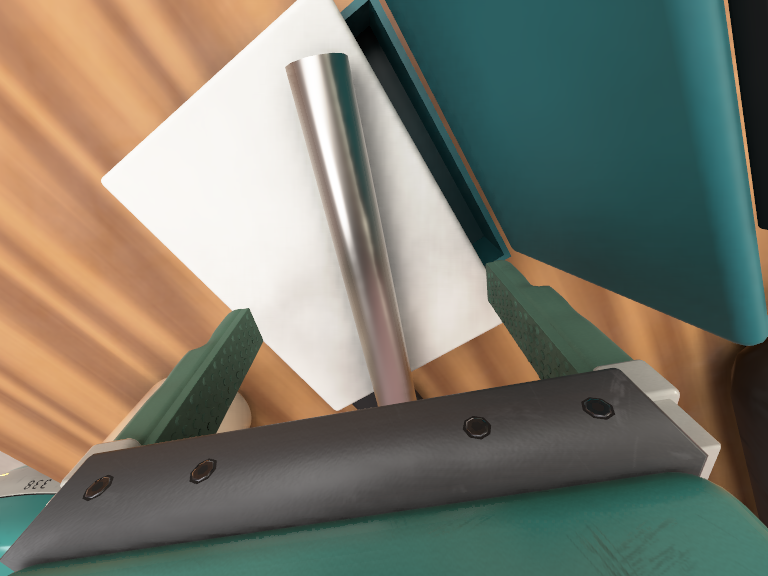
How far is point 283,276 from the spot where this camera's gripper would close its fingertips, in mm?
51

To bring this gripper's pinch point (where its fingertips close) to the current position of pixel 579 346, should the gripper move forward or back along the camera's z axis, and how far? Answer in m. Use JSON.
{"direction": "back", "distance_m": 0.067}

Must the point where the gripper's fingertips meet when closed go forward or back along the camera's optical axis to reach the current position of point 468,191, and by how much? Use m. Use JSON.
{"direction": "forward", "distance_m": 0.020}

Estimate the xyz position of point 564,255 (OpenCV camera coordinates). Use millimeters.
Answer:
(74, -13, 131)

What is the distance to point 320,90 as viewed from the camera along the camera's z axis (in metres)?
0.11

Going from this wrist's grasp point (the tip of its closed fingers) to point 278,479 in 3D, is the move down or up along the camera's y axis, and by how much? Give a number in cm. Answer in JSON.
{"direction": "down", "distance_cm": 2.5}

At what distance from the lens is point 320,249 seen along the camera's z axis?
164 mm

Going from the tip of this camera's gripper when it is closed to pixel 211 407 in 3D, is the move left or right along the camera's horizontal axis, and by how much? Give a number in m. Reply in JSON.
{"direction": "left", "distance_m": 0.053}

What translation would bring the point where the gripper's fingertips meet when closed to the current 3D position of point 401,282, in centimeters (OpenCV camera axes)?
(1.6, -1.0, 2.1)

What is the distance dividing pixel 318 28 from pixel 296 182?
0.06 meters

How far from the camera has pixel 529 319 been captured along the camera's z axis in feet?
0.34

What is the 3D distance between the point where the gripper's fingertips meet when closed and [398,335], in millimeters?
26

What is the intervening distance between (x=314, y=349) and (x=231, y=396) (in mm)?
70

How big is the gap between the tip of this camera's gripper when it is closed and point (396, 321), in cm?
2.0

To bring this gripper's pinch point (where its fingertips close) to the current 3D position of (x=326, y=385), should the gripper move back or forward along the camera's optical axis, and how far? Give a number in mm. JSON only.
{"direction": "forward", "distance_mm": 51}

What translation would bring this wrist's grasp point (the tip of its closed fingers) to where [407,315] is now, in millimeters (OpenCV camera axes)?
(20, 8, 31)

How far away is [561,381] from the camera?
61 mm

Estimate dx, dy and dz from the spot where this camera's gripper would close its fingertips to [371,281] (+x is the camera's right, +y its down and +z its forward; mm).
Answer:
(1, -10, -5)

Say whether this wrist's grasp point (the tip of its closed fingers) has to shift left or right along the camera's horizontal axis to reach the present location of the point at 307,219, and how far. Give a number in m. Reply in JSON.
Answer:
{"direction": "left", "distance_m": 0.030}

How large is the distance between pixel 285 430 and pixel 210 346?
0.08 m
